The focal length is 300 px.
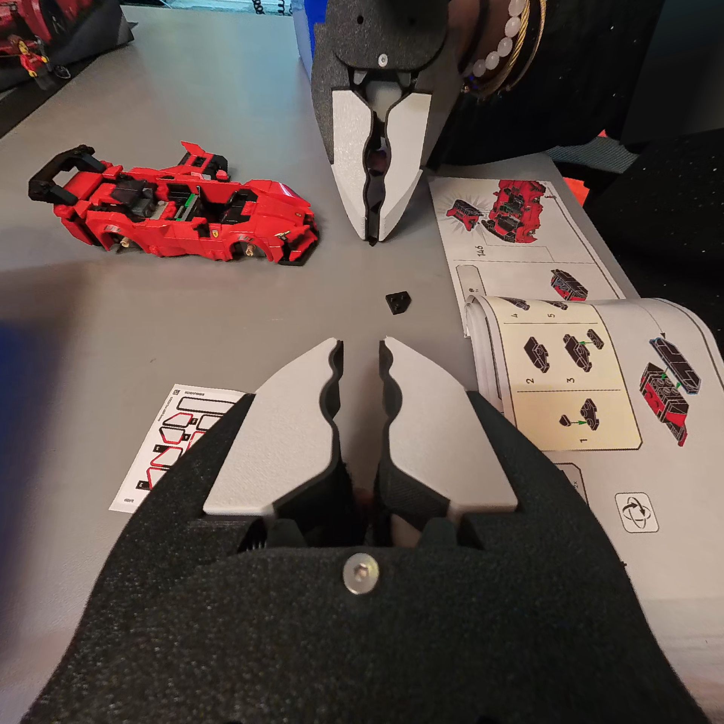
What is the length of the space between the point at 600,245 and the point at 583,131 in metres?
0.151

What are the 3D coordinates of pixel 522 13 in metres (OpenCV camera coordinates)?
(0.111, -0.242, 0.211)

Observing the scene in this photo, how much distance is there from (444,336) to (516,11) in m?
0.232

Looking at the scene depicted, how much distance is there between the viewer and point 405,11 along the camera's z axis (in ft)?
0.573

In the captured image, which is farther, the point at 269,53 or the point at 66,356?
the point at 269,53

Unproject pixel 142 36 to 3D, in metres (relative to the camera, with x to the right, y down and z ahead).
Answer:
(-0.336, -0.499, 0.465)

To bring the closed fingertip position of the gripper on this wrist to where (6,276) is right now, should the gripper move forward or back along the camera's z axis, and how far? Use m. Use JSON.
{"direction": "forward", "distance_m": 0.065}

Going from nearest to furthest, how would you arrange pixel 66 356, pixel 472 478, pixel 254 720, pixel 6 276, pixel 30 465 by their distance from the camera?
pixel 254 720
pixel 472 478
pixel 30 465
pixel 66 356
pixel 6 276

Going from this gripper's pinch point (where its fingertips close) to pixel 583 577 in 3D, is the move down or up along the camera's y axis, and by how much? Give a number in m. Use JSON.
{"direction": "down", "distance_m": 0.046}

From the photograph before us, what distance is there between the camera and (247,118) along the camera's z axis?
1.134ft

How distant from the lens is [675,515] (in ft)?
0.454

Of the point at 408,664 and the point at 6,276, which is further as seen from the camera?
the point at 6,276

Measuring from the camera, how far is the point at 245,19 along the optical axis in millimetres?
536

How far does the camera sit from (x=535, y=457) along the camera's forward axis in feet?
0.241

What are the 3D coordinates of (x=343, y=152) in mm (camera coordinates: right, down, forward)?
(-13, -146, 212)

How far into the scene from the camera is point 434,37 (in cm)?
17.8

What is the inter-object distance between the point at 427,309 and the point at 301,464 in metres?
0.164

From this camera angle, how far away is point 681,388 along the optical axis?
159 millimetres

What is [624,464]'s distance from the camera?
14.5 centimetres

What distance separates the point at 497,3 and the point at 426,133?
0.351 ft

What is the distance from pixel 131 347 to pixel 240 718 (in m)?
0.202

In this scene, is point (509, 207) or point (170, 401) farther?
point (509, 207)

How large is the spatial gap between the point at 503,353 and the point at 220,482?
146 millimetres

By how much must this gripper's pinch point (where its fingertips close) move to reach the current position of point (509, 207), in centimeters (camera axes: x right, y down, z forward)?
(13.6, -13.4, 13.6)

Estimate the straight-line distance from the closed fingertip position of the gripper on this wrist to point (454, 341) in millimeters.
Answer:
82

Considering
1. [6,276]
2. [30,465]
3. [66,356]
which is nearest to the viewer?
[30,465]

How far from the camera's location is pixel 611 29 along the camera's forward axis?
0.806 ft
